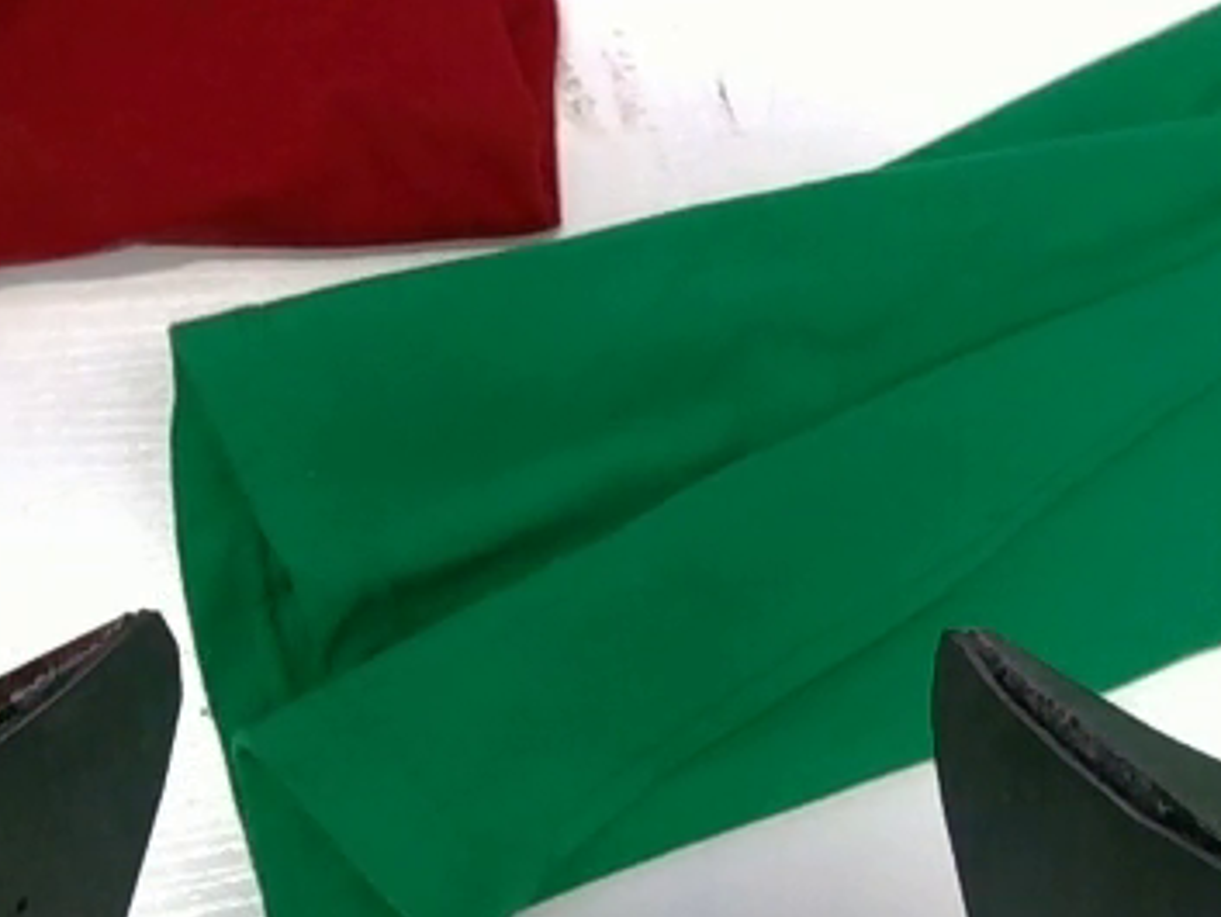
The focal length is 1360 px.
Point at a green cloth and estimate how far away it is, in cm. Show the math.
Location: (582, 541)
Opposite edges: (920, 153), (1120, 681)
Size in pixels = sqrt((1120 - 920)^2 + (681 - 153)^2) = 565 px
True size: about 14.0 cm
Depth = focal length * true size / size in pixels = 1360 * 14.0 / 565 = 33.7 cm
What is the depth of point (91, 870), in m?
0.125
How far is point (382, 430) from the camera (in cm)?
30.8
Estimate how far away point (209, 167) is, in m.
0.308
